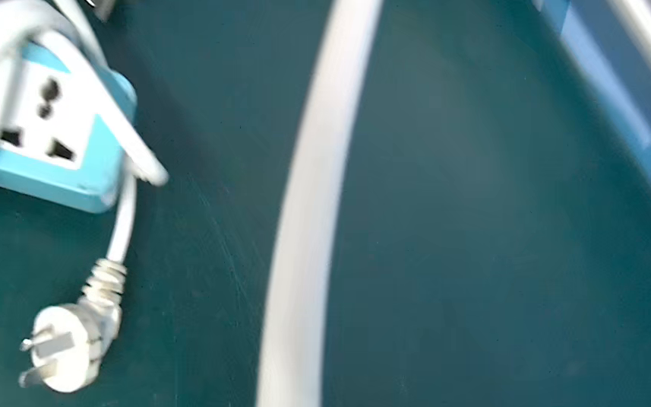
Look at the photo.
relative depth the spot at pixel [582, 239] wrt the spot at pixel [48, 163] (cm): 24.5
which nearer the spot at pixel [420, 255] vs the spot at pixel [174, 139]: spot at pixel [174, 139]
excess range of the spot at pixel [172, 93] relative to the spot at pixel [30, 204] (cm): 5.7
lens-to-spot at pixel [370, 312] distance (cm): 31.5
